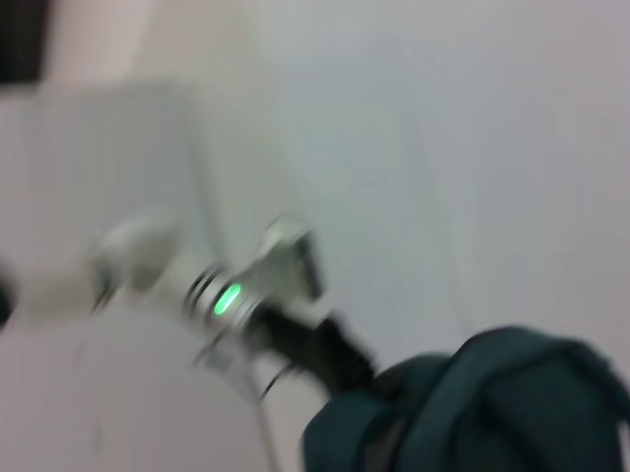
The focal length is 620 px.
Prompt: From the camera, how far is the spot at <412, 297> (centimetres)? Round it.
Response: ~87 cm

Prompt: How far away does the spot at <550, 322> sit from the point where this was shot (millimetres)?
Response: ~685 mm

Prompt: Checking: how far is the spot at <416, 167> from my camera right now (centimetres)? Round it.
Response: ~82 cm

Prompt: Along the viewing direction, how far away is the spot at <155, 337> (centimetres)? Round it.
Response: ~143 cm

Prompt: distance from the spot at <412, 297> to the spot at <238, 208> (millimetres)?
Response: ~554 mm

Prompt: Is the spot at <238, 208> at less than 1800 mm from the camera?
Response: yes

